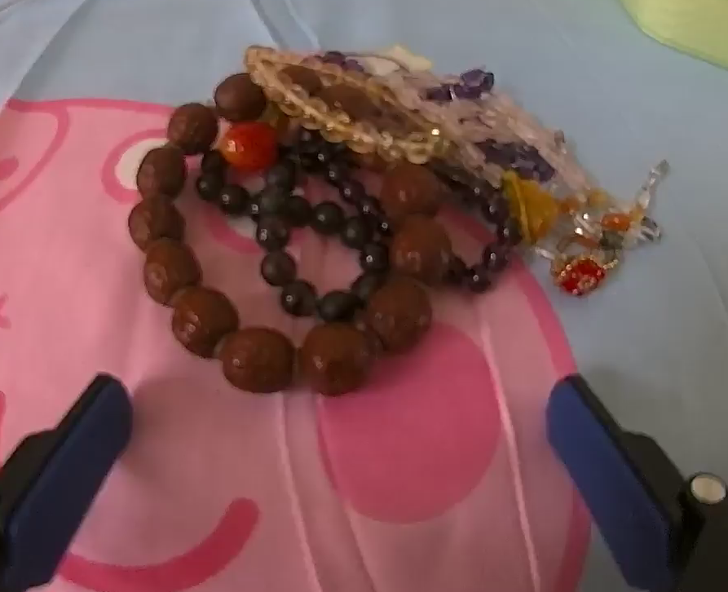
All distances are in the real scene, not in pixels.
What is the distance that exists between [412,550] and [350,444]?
2.8cm

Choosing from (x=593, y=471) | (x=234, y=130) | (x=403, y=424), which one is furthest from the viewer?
(x=234, y=130)

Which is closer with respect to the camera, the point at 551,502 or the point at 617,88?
the point at 551,502

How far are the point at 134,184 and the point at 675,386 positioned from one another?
0.17m

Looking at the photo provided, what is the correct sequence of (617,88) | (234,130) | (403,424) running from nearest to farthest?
(403,424)
(234,130)
(617,88)

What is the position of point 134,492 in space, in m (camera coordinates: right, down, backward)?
(-0.051, 0.046, -0.100)

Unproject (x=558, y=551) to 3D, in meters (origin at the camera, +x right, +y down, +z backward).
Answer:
(0.044, 0.059, -0.098)

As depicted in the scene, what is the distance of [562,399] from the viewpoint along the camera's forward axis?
0.10 m

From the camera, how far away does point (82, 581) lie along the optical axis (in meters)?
0.09

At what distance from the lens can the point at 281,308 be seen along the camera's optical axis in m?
0.13

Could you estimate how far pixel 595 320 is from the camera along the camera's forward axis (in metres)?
0.13

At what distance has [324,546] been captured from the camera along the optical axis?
0.10 meters

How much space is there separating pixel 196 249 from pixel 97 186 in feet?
0.16

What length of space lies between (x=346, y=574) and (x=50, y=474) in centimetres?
6.2

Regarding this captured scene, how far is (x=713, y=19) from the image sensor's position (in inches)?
7.49

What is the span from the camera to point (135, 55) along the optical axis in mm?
188

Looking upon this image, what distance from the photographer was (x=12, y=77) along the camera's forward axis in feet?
0.59

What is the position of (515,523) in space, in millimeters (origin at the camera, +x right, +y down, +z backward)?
(34, 51, -102)

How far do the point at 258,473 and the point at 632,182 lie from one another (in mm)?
152

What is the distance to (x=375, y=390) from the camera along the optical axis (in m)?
0.12

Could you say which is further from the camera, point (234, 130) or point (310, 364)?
point (234, 130)

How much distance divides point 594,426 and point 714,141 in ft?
0.55
